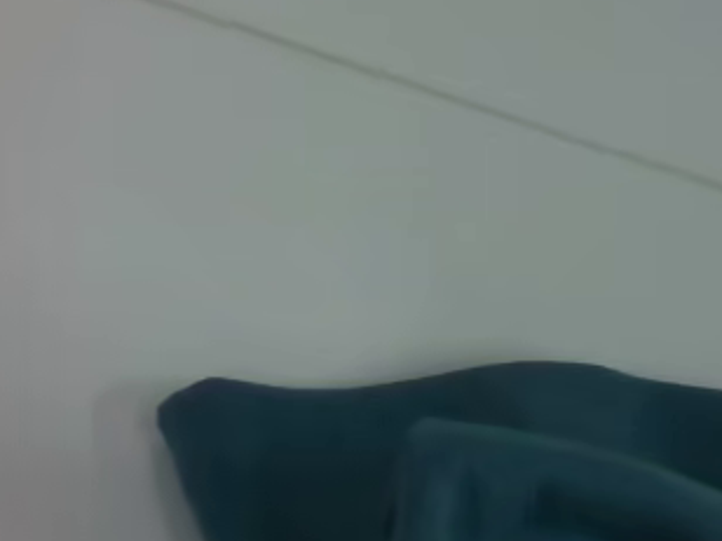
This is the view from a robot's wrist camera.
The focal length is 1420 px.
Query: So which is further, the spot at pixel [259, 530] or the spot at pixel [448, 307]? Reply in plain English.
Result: Between the spot at pixel [448, 307] and the spot at pixel [259, 530], the one that lies farther from the camera is the spot at pixel [448, 307].
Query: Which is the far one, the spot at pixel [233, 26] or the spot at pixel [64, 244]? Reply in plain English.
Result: Of the two, the spot at pixel [233, 26] and the spot at pixel [64, 244], the farther is the spot at pixel [233, 26].
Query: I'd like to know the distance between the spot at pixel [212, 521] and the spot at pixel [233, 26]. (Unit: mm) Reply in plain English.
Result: Measured point to point, the spot at pixel [212, 521] and the spot at pixel [233, 26] are 126 mm apart.
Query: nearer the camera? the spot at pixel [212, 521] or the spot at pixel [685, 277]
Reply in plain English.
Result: The spot at pixel [212, 521] and the spot at pixel [685, 277] differ in depth, and the closer of them is the spot at pixel [212, 521].
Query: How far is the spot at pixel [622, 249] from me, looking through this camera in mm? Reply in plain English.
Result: The distance from the camera to the spot at pixel [622, 249] comes out to 333 mm.
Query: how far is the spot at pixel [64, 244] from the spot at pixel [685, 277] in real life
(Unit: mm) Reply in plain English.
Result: Going straight from the spot at pixel [685, 277] to the spot at pixel [64, 244] covers 148 mm.
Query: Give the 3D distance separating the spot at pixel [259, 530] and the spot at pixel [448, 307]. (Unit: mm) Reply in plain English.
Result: The segment joining the spot at pixel [259, 530] and the spot at pixel [448, 307] has a length of 73 mm.
